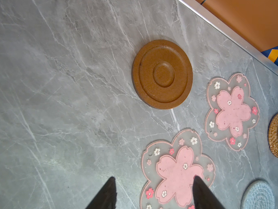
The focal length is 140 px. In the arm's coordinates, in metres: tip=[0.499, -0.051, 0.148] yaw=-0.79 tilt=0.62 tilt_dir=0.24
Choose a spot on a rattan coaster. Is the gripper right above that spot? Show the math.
Rattan coaster: at (275, 134)
Going straight down, the gripper lands at: (123, 145)
Error right in the image ≈ 0.360 m
Error up in the image ≈ 0.000 m
Image right, in the arm's axes = (cos(yaw), sin(yaw)) = (cos(-0.79), sin(-0.79)) = (0.704, -0.710)
Image up, in the arm's axes = (-sin(yaw), cos(yaw)) = (0.710, 0.704)
Move = error right × image right + error up × image up = 0.360 × (0.704, -0.710) + 0.000 × (0.710, 0.704) = (0.253, -0.256) m
Goal = tip + move = (0.499, -0.051) + (0.253, -0.256) = (0.752, -0.307) m
Length of the move = √(0.253² + (-0.256)²) = 0.360 m
Lined up (within 0.02 m)? 0.360 ≥ 0.02, so no
